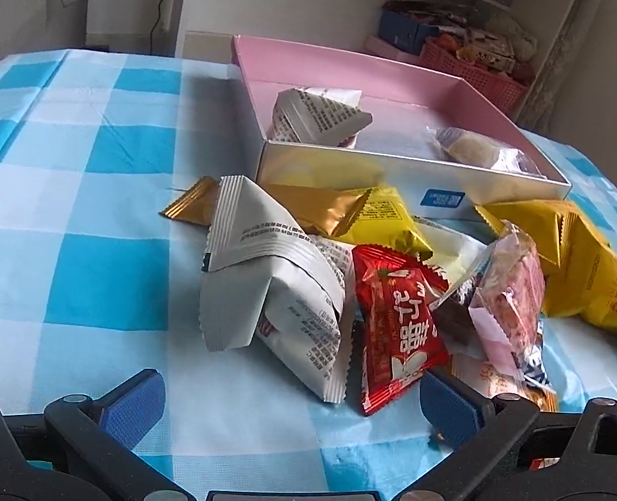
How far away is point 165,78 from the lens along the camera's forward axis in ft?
1.146

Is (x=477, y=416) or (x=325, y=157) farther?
(x=325, y=157)

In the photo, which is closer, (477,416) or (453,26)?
(477,416)

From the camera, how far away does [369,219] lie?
217mm

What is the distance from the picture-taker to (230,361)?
17.6 centimetres

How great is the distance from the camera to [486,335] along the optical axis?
7.04 inches

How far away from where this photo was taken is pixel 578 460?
62 millimetres

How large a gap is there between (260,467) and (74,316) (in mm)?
99

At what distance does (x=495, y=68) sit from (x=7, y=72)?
112.1 cm

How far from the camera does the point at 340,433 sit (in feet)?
0.541

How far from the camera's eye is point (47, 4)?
21.32 inches

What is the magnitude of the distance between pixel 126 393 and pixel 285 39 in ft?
4.428

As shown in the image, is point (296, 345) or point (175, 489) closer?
point (175, 489)

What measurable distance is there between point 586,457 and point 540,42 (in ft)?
4.360

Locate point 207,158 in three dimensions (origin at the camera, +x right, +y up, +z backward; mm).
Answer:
(-65, 60, -274)

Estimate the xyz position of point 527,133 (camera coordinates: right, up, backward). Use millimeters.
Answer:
(302, 163, -535)

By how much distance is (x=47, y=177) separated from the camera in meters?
0.221

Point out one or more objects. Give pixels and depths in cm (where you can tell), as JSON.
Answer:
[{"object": "clear-wrapped pastry", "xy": [476, 151]}, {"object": "pink box", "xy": [412, 163], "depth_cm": 25.6}, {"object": "blue checked tablecloth", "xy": [72, 274], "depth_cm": 18.1}, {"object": "white packet", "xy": [271, 285], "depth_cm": 15.4}]
